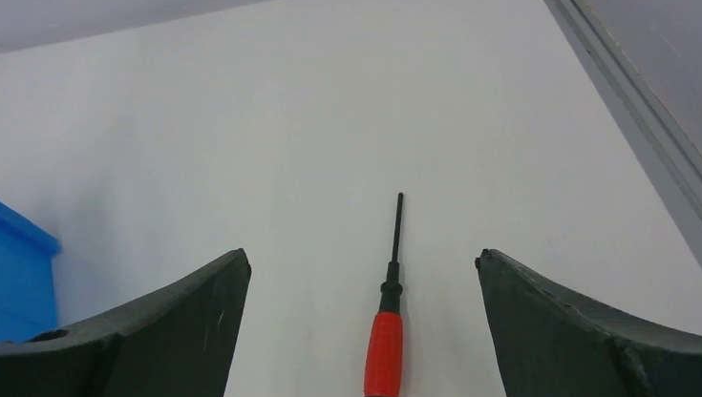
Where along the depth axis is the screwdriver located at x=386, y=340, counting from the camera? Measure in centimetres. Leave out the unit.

26.0

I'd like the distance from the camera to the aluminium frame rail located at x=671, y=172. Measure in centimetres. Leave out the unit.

31.3

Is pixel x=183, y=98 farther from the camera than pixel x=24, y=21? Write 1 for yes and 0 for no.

0

